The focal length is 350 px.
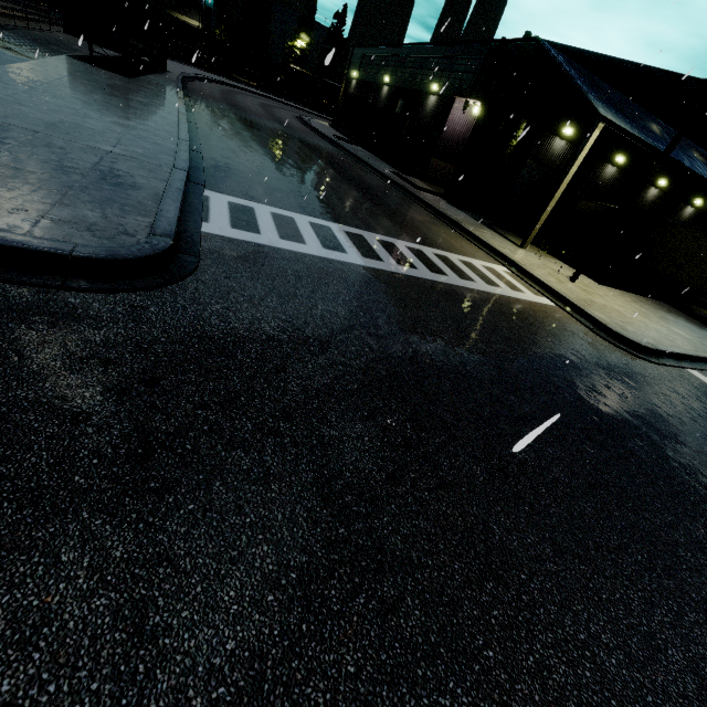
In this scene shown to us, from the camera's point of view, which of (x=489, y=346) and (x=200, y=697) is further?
(x=489, y=346)

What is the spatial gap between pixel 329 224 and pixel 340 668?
32.0ft

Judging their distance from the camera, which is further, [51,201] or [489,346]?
[489,346]

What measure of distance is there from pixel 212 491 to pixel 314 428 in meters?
1.21

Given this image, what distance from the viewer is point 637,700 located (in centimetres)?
269

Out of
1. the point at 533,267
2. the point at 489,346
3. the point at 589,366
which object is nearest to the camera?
the point at 489,346

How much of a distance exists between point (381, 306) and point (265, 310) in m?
2.43

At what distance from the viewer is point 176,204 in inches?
265

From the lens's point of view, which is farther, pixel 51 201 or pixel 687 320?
pixel 687 320

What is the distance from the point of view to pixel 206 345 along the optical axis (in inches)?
168

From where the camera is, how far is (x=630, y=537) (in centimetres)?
407

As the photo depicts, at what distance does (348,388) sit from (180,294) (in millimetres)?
2710

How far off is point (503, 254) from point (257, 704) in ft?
48.8

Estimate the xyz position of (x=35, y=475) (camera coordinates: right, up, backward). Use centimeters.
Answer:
(-229, -88, -255)

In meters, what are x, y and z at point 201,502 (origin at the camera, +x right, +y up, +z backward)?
(-1.20, -1.17, -2.79)

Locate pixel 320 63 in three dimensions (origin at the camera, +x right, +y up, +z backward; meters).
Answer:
(-6.30, 56.09, -68.38)

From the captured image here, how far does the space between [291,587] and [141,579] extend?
973mm

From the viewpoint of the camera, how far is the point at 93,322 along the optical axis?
13.0ft

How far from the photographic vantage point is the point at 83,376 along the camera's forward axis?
11.0ft

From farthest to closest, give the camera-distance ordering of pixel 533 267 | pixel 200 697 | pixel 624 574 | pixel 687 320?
pixel 687 320
pixel 533 267
pixel 624 574
pixel 200 697

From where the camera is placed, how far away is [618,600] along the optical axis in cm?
334

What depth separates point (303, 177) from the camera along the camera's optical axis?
14.3m

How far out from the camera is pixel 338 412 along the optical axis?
4.11m
